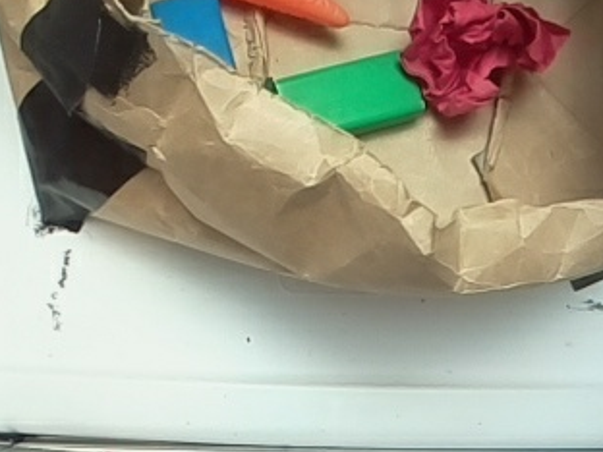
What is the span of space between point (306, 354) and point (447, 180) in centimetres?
10.0

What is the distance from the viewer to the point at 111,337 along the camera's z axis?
0.865 feet

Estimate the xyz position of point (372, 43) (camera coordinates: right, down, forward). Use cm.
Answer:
(3.2, -8.3, 30.2)

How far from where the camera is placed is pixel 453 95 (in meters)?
0.281

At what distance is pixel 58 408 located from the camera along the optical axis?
0.842 feet

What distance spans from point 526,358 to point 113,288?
180 mm

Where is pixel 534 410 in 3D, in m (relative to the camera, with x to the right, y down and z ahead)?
(0.100, 0.078, 0.274)

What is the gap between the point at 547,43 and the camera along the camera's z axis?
269 millimetres

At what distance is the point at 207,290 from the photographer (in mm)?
270

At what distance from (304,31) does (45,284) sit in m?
0.162

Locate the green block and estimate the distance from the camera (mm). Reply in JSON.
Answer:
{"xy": [352, 91], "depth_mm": 286}

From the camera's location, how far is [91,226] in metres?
0.270

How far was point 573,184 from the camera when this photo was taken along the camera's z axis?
0.297m

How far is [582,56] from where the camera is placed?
30.6 centimetres

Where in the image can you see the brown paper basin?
[287, 188]

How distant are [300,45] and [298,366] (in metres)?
0.144
